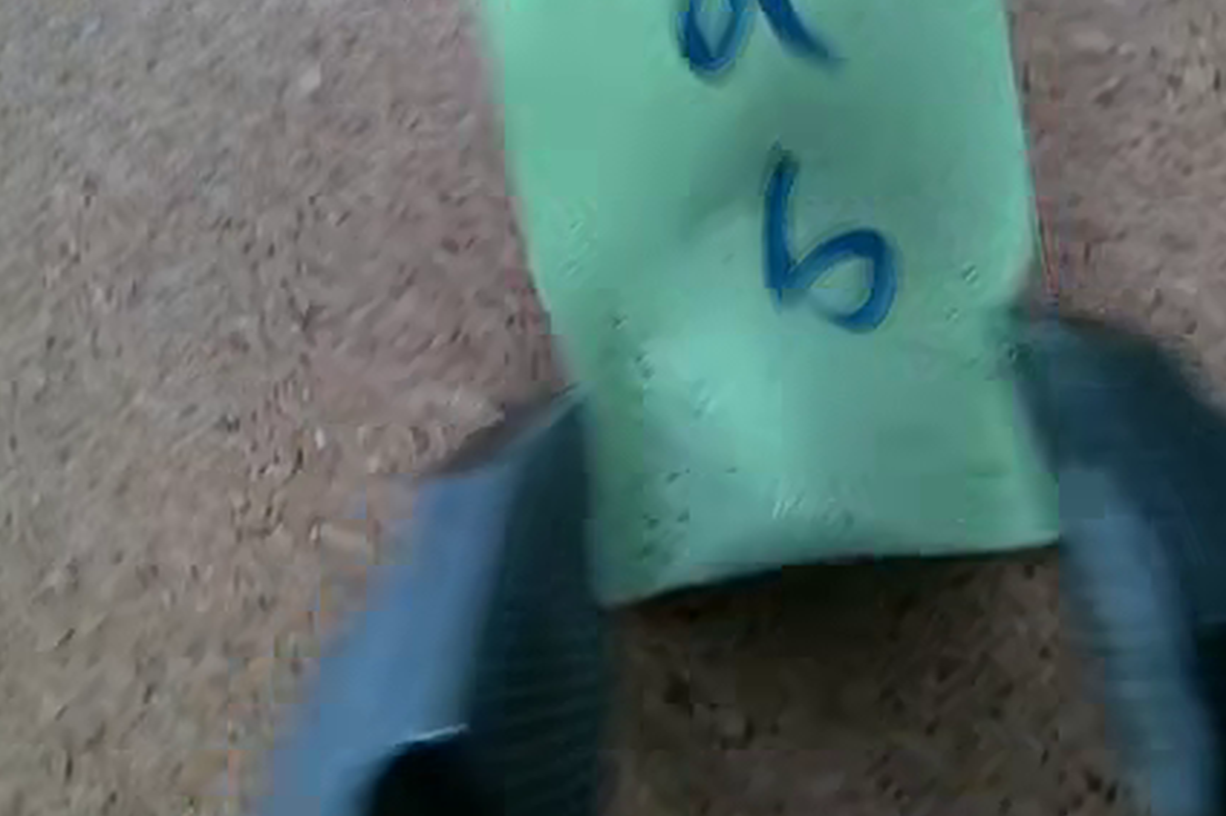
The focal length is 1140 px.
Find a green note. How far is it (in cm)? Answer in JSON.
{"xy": [768, 183], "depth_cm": 10.7}
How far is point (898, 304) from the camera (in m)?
0.11
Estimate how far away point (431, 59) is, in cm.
13.5
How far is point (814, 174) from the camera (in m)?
0.11
